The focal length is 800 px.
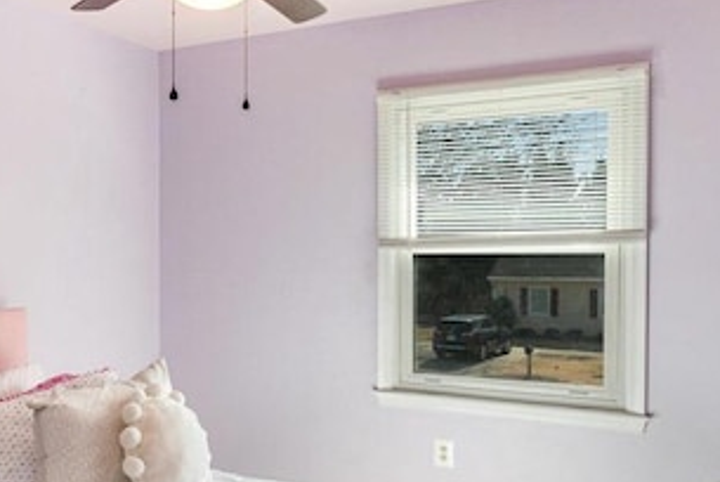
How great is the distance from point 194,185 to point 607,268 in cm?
212

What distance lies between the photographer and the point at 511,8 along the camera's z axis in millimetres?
3687

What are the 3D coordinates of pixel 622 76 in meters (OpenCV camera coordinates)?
(1.05, -0.66, 3.50)

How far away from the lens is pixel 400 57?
153 inches

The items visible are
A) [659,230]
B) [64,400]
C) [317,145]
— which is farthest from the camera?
[317,145]

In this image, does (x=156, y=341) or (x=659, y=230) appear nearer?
(x=659, y=230)

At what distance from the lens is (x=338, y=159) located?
13.2ft

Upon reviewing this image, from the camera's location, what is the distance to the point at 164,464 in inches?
94.1

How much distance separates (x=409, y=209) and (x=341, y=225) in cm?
35

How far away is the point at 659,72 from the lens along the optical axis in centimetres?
346

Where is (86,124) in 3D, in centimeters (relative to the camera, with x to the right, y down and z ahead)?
(-135, -57, 385)

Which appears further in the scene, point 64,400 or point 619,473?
point 619,473

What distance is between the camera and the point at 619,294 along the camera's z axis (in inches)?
139

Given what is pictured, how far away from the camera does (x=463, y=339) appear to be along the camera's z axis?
3.87 meters

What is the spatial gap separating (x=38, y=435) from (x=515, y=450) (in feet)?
7.02

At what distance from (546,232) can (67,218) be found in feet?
7.22

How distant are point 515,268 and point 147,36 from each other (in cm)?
217

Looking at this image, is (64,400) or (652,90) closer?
(64,400)

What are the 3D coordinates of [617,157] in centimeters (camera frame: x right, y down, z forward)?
(104, -34, 351)

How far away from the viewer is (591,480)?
3505mm

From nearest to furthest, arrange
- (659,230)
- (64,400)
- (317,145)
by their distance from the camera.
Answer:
1. (64,400)
2. (659,230)
3. (317,145)

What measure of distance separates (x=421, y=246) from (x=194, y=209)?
50.7 inches

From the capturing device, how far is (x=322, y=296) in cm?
402
